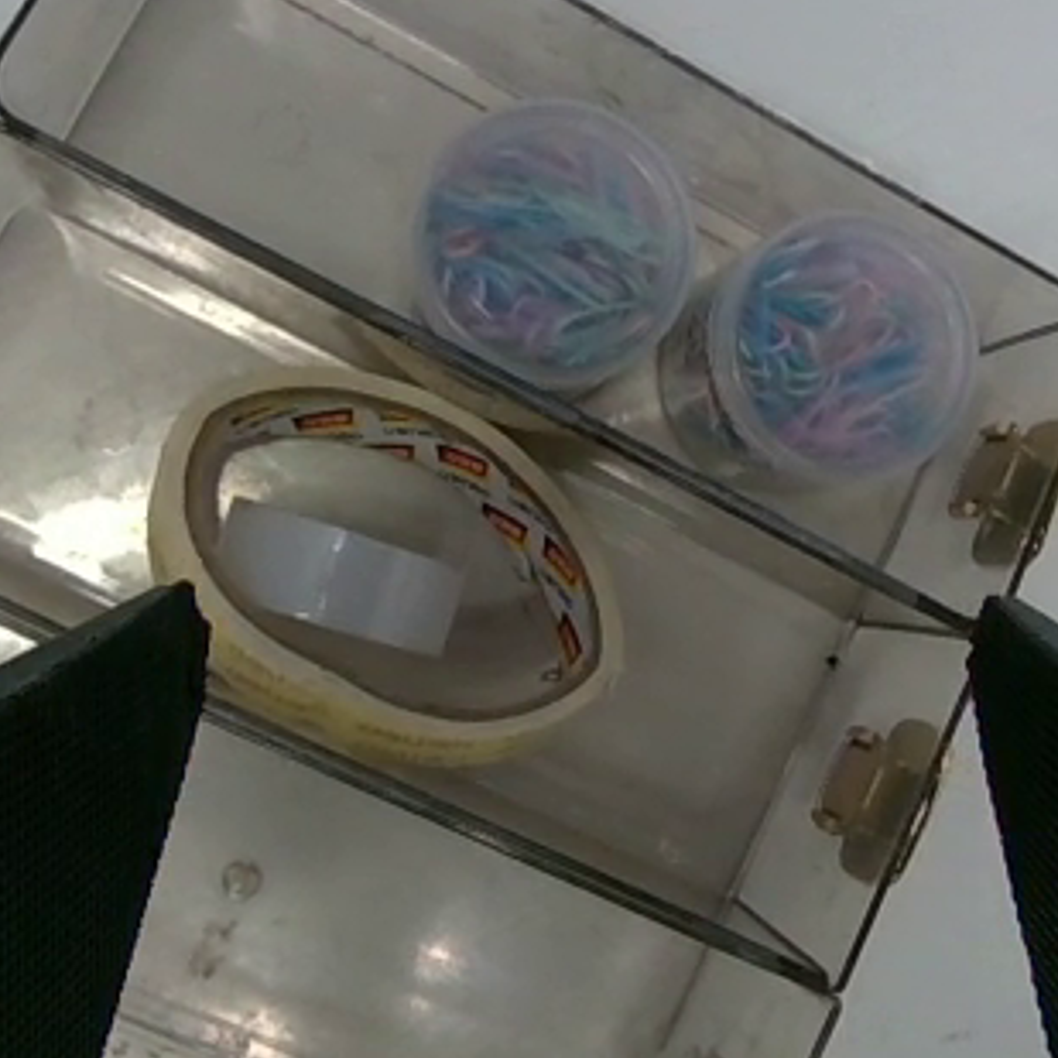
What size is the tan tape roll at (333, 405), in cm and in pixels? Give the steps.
True size ≈ 10.3 cm
Edge pixels: (155, 478), (622, 665)
Size in the image = √((622 − 155)² + (665 − 478)²) = 503 px
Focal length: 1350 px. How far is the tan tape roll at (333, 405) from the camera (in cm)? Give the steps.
Distance from the camera = focal length × true size ÷ size in the image = 1350 × 10.3 ÷ 503 = 27.6 cm
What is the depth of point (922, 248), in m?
0.29
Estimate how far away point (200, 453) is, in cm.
27.2
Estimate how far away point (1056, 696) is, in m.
0.12
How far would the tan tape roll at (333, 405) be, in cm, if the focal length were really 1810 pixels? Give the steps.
Distance from the camera = focal length × true size ÷ size in the image = 1810 × 10.3 ÷ 503 = 37.1 cm
